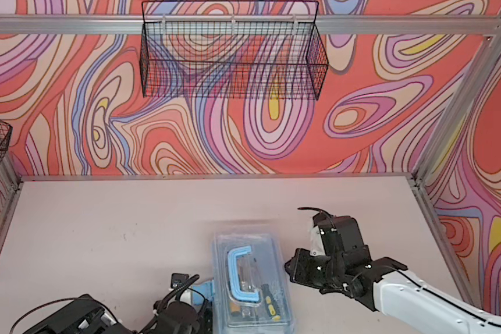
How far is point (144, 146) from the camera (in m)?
1.20
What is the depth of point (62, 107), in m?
1.11
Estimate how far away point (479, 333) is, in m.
0.48
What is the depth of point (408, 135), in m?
1.19
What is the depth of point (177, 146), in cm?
120.5
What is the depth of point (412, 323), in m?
0.58
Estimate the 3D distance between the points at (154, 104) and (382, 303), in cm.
74.7
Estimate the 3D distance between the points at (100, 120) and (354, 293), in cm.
79.3
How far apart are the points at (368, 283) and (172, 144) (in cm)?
72.0
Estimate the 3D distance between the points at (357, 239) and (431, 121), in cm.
64.5
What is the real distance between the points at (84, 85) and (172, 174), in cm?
35.9
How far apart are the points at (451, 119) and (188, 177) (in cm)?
72.0
